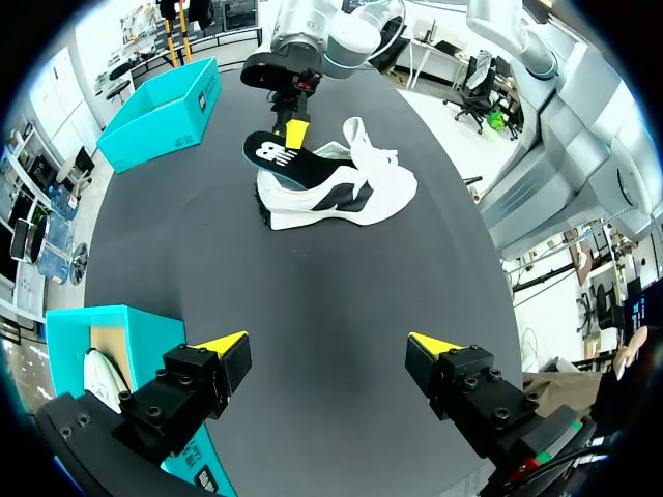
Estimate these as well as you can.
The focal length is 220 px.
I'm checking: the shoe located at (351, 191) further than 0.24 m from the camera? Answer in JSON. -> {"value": true}
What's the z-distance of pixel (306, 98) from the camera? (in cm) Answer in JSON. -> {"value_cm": 26}
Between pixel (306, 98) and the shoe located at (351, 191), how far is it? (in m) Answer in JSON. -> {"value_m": 0.16}
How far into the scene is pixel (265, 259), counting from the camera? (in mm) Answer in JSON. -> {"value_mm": 342}
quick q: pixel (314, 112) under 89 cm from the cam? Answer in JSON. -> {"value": true}
